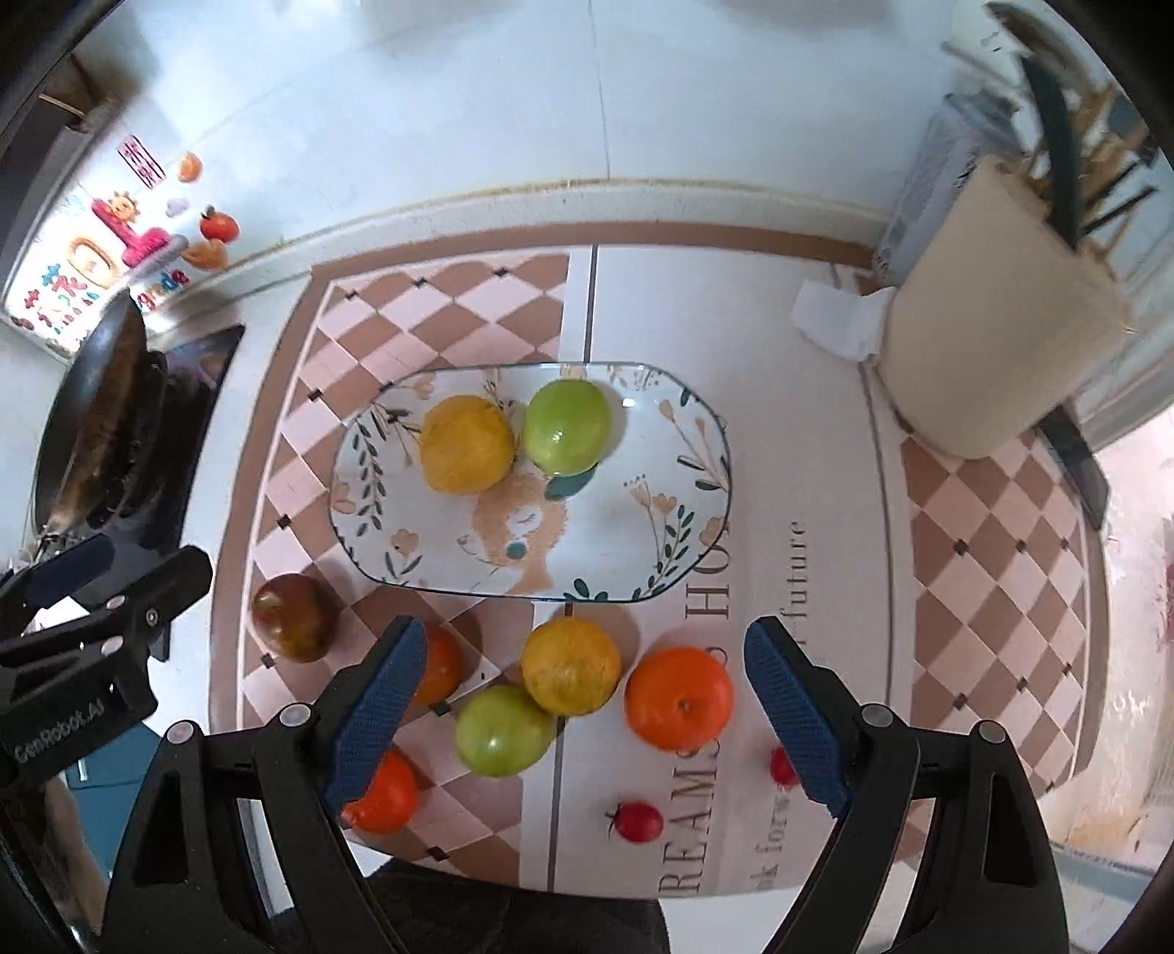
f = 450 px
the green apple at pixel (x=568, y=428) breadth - 5.3 centimeters
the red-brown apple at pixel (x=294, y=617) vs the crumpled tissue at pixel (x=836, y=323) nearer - the red-brown apple
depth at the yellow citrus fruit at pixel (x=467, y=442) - 25.6 centimeters
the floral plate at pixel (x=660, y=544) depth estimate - 27.6 centimeters
